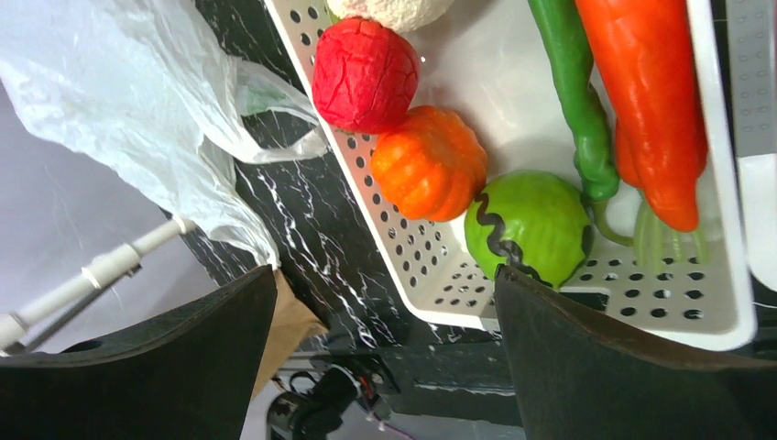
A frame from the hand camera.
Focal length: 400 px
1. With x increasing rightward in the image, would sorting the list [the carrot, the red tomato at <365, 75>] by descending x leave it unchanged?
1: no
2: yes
2: yes
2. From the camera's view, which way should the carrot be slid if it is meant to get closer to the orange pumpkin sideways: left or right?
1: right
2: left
2: left
